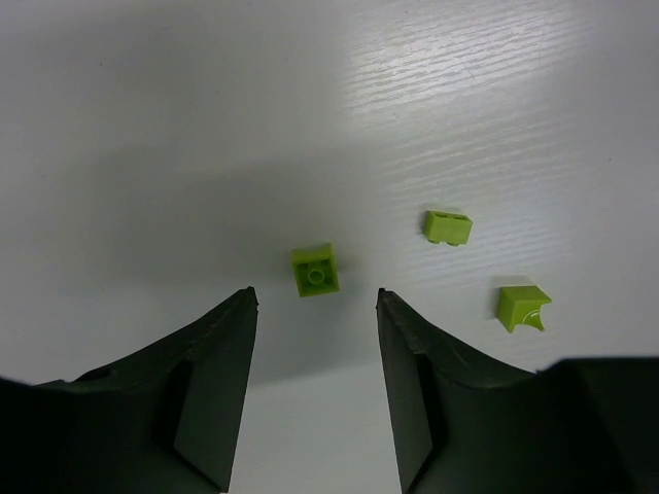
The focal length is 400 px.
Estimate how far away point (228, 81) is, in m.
0.139
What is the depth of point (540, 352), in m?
0.191
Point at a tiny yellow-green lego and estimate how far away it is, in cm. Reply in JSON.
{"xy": [520, 303], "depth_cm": 16.9}
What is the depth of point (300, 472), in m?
0.214
